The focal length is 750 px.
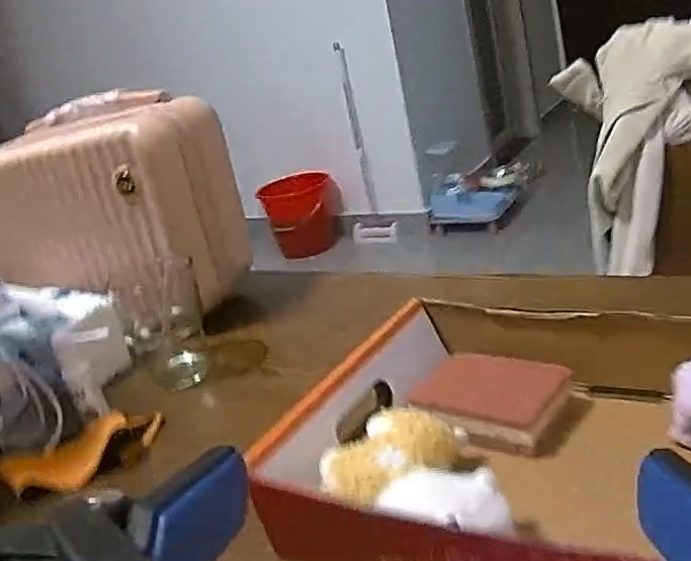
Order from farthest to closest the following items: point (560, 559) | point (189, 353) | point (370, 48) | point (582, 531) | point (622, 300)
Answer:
point (370, 48) → point (189, 353) → point (622, 300) → point (582, 531) → point (560, 559)

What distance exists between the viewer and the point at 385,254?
118.59 inches

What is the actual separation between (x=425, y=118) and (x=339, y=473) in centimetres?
278.0

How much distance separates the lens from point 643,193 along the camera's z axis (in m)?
1.104

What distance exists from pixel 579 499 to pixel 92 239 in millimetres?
557

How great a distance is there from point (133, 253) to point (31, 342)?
13.9 cm

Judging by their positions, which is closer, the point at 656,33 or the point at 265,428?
the point at 265,428

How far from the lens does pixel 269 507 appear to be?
0.419m

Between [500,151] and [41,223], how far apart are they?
341.4 centimetres

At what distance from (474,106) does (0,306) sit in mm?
3090

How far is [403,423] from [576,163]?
11.172ft

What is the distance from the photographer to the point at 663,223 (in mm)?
1121

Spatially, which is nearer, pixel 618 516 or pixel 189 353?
pixel 618 516

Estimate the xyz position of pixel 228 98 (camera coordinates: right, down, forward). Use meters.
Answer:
(-0.539, -0.812, 3.305)

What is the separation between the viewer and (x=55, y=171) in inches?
29.70

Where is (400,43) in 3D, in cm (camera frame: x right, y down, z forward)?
(20.1, -93.4, 287.6)

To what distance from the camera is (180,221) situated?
74.9cm

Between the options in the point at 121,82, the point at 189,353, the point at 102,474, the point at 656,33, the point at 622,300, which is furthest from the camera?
the point at 121,82

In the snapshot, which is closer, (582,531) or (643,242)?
(582,531)

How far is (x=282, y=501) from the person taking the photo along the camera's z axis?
40.5cm

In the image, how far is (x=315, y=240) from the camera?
3.153m

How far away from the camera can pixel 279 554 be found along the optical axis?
44.2 cm

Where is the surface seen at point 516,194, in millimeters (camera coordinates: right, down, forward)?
(708, -360, 3076)
